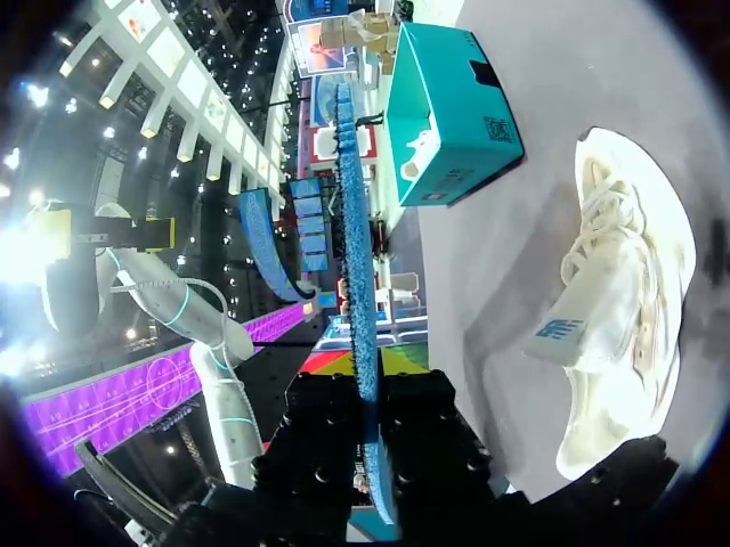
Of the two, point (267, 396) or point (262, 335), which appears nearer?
point (267, 396)

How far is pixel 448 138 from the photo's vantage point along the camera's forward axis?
27.0 cm

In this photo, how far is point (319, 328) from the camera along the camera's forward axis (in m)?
7.88

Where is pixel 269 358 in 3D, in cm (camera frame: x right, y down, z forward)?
(-338.4, 327.7, 724.4)

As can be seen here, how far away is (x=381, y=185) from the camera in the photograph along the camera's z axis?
23.531 feet

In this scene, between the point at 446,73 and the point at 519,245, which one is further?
the point at 519,245

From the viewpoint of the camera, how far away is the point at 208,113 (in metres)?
4.97

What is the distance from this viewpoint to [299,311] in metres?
8.07

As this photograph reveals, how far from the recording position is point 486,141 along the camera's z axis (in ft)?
0.90

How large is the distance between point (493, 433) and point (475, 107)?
62.1 cm

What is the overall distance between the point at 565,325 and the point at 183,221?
23.252ft

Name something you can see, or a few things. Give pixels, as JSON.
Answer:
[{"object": "insole", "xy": [356, 296]}]

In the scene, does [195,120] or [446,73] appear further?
[195,120]

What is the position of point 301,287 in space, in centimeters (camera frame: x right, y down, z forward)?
(-231.4, 88.2, 799.7)

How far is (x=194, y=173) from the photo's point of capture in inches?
201.97

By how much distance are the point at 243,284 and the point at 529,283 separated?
28.197ft

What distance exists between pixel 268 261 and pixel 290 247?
0.88 metres

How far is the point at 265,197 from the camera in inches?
275.00
